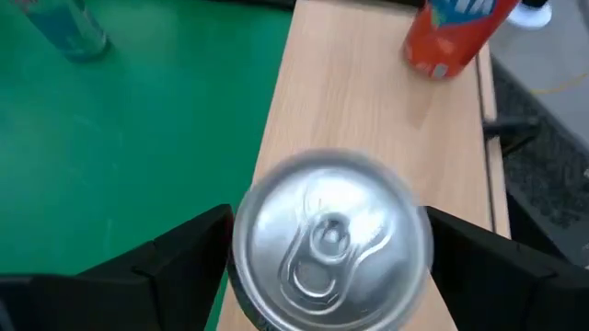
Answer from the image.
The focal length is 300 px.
How far am I from the can at pixel (329,261), measured at the fingertips? Answer: 29mm
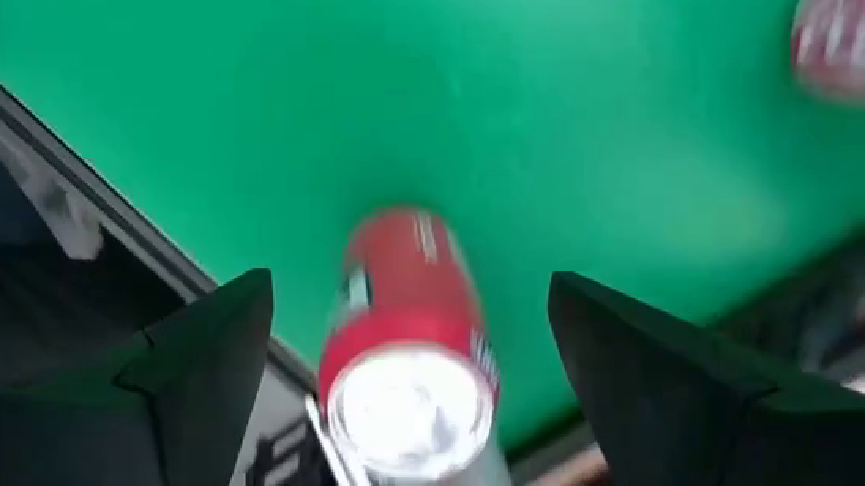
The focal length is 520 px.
How far am I from the can at pixel (408,368), measured at the fingertips? Answer: 59mm
